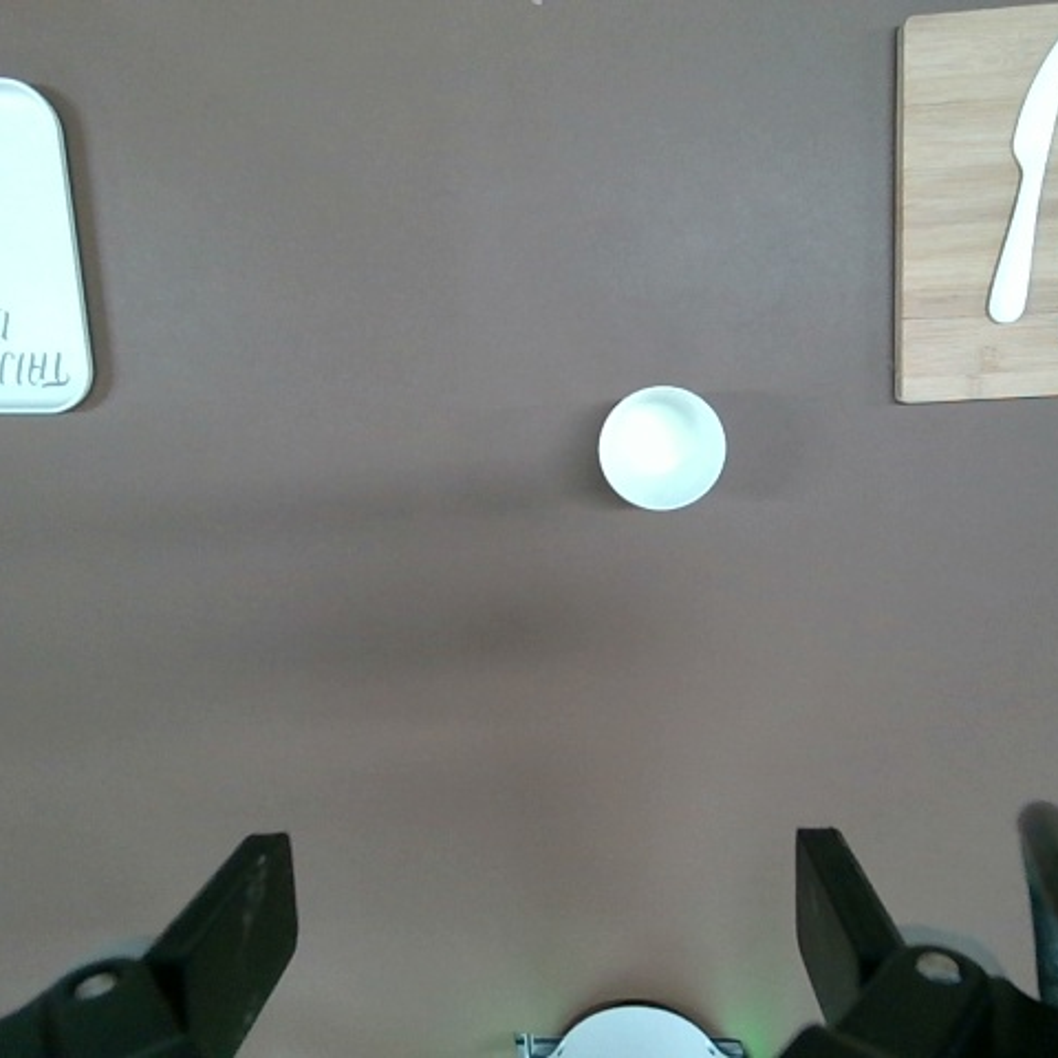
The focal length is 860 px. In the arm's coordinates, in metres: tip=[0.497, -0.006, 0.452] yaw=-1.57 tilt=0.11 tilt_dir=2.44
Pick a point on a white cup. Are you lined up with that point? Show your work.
White cup: at (662, 439)
Spot straight below the gripper: (625, 487)
Offset right in the picture ~ 0.025 m
Offset up in the picture ~ 0.036 m
Picture right, in the arm's axes = (cos(yaw), sin(yaw)) = (cos(-1.57), sin(-1.57)) = (0.001, -1.000)
Picture up, in the arm's axes = (-sin(yaw), cos(yaw)) = (1.000, 0.001)
Move = offset right * picture right + offset up * picture up = 0.025 * (0.001, -1.000) + 0.036 * (1.000, 0.001) = (0.036, -0.025) m
Goal = tip + move = (0.497, -0.006) + (0.036, -0.025) = (0.533, -0.031) m
Length of the move = sqrt(0.036**2 + (-0.025)**2) = 0.044 m
Lined up (within 0.02 m)? 0.044 >= 0.02, so no
